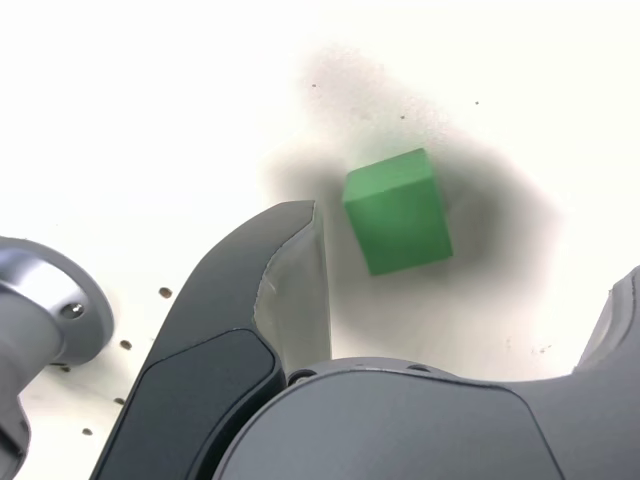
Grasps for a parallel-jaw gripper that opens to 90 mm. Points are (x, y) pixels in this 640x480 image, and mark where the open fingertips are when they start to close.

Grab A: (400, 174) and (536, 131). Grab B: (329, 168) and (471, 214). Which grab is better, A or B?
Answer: B

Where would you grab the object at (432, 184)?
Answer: [[339, 219], [459, 184]]

